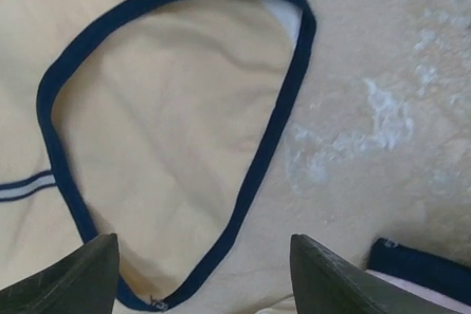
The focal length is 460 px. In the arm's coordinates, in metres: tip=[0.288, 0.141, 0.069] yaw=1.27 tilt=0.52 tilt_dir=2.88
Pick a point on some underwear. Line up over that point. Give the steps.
Underwear: pixel (38, 28)
Going straight down, the gripper lands at: (206, 181)
Offset right in the picture ≈ -0.069 m
Offset up in the picture ≈ 0.068 m
Picture right, in the arm's axes = (cos(yaw), sin(yaw)) = (cos(1.27), sin(1.27)) = (0.296, 0.955)
Picture up, in the arm's axes = (-sin(yaw), cos(yaw)) = (-0.955, 0.296)
Move = offset right × picture right + offset up × picture up = -0.069 × (0.296, 0.955) + 0.068 × (-0.955, 0.296) = (-0.085, -0.046) m
Goal = tip + move = (0.288, 0.141) + (-0.085, -0.046) = (0.203, 0.095) m
Length of the move = √((-0.085)² + (-0.046)²) = 0.097 m
Already lined up (within 0.02 m)? 0.097 ≥ 0.02, so no
